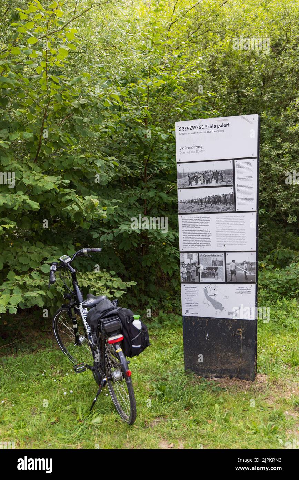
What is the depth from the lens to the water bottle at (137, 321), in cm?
313.1
